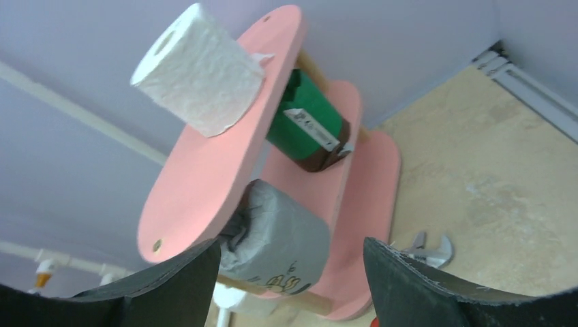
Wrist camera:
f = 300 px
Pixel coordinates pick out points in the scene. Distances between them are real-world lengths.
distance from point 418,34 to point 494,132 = 0.233 m
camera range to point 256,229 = 0.299 m
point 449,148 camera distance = 0.550 m
